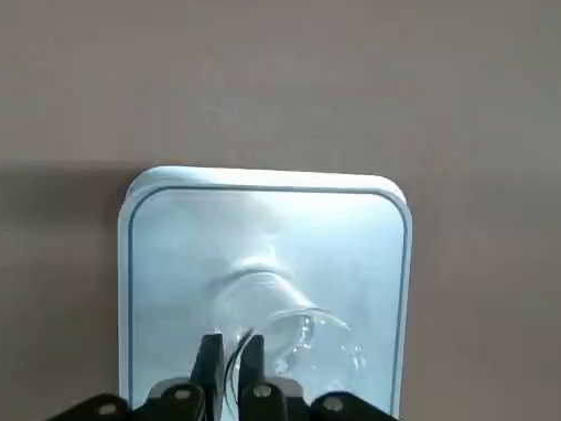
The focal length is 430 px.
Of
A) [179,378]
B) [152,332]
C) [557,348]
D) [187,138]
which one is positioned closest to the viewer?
[179,378]

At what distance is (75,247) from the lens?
0.725 ft

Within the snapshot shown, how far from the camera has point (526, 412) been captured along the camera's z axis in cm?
28.2

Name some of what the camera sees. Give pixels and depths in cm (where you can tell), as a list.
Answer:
- clear measuring cup (312,352)
- scale (169,291): 19.9 cm

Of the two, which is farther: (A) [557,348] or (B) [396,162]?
(A) [557,348]

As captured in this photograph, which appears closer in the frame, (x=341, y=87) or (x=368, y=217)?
(x=368, y=217)

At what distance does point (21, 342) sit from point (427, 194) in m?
0.240

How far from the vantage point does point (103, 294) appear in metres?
0.227

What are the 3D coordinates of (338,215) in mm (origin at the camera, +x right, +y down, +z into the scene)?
(28, 2, 208)

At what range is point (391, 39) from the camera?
237 mm

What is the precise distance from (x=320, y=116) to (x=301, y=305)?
0.102m

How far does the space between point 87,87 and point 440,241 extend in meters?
0.214

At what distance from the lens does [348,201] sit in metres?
0.208

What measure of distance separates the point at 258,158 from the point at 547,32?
0.184m

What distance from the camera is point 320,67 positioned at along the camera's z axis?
23.1 cm

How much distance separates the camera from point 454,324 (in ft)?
0.870

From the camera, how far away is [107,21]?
20.9 centimetres

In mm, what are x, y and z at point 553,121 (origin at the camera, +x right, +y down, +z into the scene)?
(163, -53, 260)
